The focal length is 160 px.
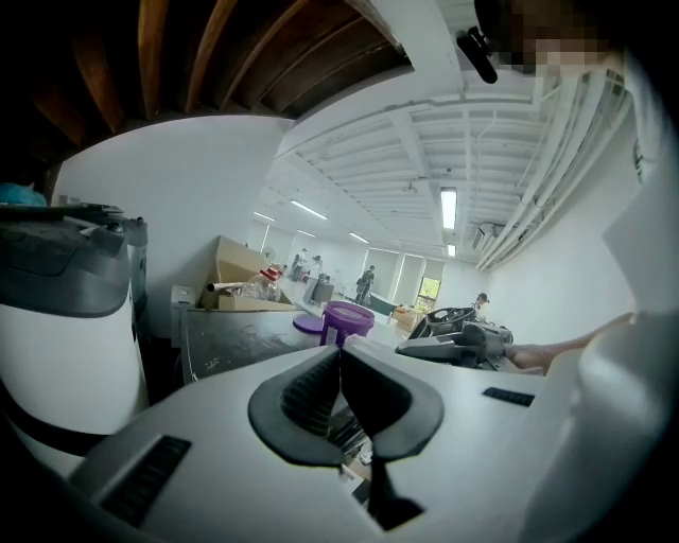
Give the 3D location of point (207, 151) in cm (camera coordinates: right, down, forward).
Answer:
(-103.2, -92.7, 89.2)

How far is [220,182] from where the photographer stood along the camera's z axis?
3.523 feet

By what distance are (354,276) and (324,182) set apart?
2647mm

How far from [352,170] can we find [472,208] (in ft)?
6.65

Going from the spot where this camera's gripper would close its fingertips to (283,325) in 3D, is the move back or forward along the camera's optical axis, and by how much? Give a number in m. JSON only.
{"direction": "forward", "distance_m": 0.500}

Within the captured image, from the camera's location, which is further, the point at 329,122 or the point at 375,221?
the point at 375,221

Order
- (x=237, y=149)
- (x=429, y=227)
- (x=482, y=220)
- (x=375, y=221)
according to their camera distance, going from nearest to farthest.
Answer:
(x=237, y=149), (x=482, y=220), (x=429, y=227), (x=375, y=221)

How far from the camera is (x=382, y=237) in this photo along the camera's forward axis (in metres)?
4.65

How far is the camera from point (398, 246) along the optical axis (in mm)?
4368

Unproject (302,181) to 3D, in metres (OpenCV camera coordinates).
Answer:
(-0.710, -1.755, 3.012)

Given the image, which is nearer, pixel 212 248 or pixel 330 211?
pixel 212 248

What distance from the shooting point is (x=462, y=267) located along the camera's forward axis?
3.77 meters

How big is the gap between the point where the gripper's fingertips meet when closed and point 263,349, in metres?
0.42

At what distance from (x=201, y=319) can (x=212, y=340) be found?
0.13 meters

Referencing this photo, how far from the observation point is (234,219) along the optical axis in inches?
50.35

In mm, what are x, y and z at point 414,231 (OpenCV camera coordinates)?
(2123, -1005, 4167)

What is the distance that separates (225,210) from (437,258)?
474.9cm

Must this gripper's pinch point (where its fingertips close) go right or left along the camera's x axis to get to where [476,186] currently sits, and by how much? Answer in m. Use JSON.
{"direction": "right", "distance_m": 1.794}

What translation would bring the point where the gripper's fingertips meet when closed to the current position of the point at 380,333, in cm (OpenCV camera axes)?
(76.8, 115.1, 265.4)

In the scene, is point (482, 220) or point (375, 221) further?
point (375, 221)

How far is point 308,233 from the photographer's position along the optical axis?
4.83 meters

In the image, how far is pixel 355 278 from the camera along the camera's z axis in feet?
14.75

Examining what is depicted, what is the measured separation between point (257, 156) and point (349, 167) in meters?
1.43

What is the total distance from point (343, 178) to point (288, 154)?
1089mm

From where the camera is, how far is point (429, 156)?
58.39 inches

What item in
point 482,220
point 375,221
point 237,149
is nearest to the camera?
point 237,149

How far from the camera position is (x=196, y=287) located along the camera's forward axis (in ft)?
3.72
